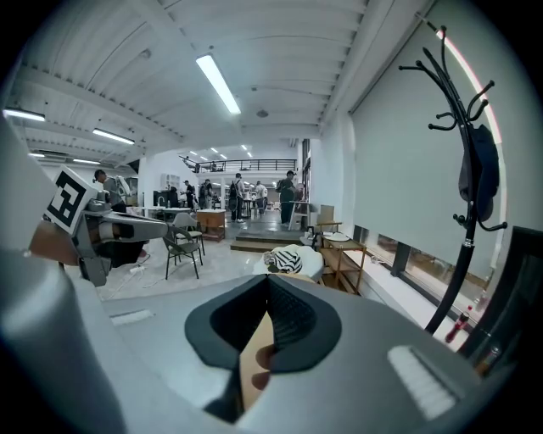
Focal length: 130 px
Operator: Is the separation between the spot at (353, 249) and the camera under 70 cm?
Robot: No.
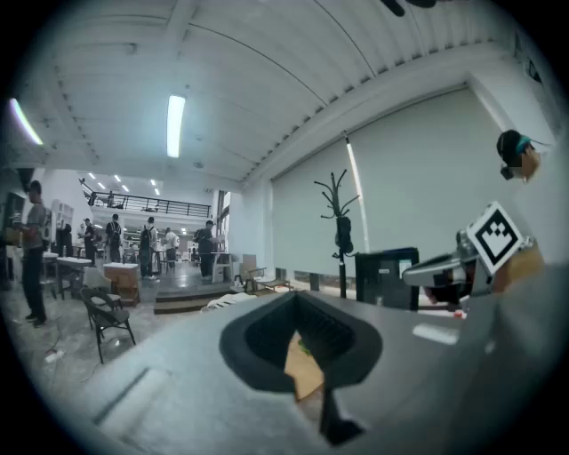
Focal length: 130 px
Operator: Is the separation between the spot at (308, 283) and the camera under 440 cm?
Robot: Yes.
